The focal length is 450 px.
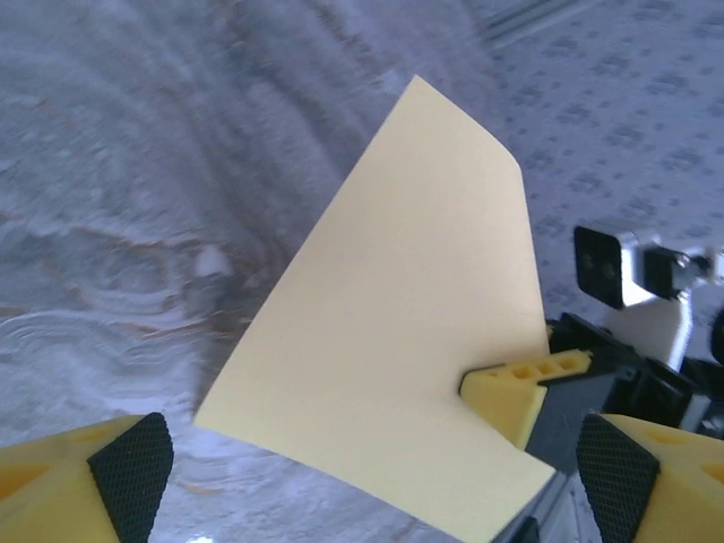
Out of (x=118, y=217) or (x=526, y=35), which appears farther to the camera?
(x=526, y=35)

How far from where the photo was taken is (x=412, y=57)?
0.480 m

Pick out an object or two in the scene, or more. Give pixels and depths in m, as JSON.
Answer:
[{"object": "sheet", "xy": [396, 328], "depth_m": 0.211}]

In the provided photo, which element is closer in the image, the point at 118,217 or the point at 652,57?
the point at 118,217

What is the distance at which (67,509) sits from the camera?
2.51 inches

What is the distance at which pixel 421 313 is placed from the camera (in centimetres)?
21.2

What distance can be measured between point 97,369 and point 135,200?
78 millimetres

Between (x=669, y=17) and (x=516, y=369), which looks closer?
(x=516, y=369)

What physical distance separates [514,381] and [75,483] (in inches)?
7.30

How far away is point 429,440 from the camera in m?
0.234

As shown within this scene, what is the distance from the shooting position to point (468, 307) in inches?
8.53

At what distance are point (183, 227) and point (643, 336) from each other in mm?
249

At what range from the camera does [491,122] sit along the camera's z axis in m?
0.673

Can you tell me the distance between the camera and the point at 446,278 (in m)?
0.210

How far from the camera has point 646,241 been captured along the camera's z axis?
0.711 ft

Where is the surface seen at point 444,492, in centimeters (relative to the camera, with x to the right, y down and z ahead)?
(4.3, 12.3, 24.6)

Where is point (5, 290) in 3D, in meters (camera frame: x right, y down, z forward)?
(-0.135, 0.007, 0.163)

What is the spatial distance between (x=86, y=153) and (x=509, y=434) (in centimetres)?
23.3
